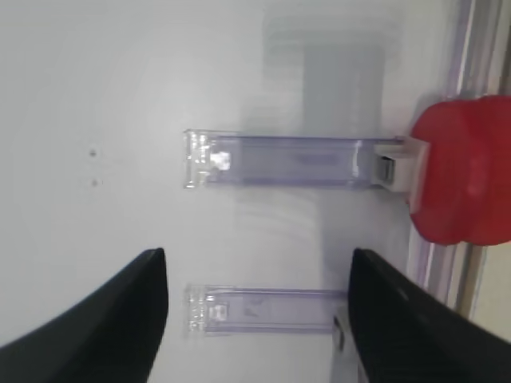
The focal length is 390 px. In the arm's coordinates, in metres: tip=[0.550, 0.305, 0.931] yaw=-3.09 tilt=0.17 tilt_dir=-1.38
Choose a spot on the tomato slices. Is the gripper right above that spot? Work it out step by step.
Tomato slices: pixel (467, 171)
Where the gripper would land: (260, 170)
Gap right in the picture: about 0.097 m
Gap up in the picture: about 0.015 m
Picture right, in the arm's axes = (cos(yaw), sin(yaw)) = (cos(-3.09), sin(-3.09)) = (-0.999, -0.052)
Picture up, in the arm's axes = (-sin(yaw), cos(yaw)) = (0.052, -0.999)
Move = gap right * picture right + gap up * picture up = 0.097 * (-0.999, -0.052) + 0.015 * (0.052, -0.999) = (-0.096, -0.020) m
Goal = tip + move = (0.550, 0.305) + (-0.096, -0.020) = (0.454, 0.285) m
Length of the move = sqrt((-0.096)^2 + (-0.020)^2) = 0.098 m
Lined up (within 0.02 m)? 0.098 >= 0.02, so no
